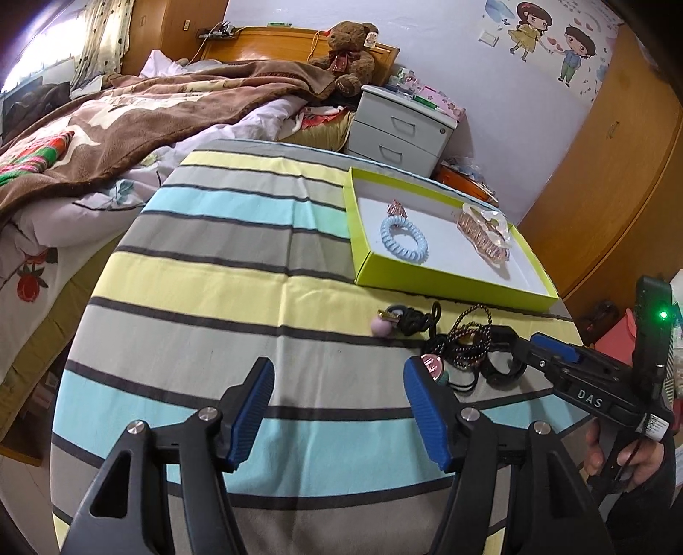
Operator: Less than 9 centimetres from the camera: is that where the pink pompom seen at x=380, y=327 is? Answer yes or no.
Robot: No.
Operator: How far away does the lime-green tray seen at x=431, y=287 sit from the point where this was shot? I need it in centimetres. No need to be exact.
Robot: 21 centimetres.
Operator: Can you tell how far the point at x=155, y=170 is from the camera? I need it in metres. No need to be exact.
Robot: 0.34 metres.
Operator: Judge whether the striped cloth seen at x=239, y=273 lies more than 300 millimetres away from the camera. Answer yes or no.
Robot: No.
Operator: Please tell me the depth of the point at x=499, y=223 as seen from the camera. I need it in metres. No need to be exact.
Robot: 0.28 metres.
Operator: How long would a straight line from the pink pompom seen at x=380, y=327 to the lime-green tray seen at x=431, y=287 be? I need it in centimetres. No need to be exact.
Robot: 7 centimetres.
